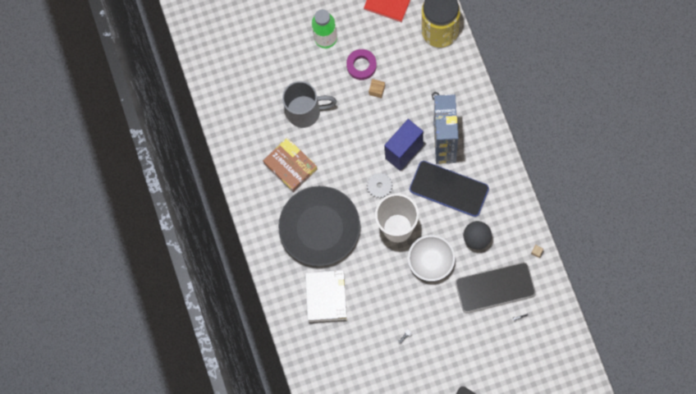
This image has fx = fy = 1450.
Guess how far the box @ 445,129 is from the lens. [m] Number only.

2.72

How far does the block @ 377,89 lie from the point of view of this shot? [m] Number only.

2.90

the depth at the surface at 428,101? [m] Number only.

2.92

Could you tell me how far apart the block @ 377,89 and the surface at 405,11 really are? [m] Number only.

0.18

